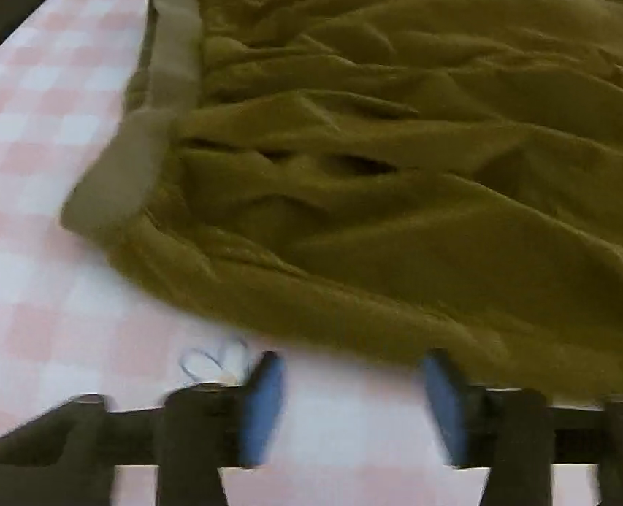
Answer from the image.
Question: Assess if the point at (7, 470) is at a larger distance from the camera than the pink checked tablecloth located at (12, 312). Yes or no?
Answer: no

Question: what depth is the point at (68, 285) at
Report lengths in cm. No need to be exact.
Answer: 23 cm

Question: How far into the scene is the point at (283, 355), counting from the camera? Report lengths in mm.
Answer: 218 mm

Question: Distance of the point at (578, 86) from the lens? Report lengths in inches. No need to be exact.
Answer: 11 in

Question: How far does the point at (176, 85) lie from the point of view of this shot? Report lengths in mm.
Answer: 286 mm

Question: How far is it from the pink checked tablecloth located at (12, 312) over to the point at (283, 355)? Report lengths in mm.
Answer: 125 mm

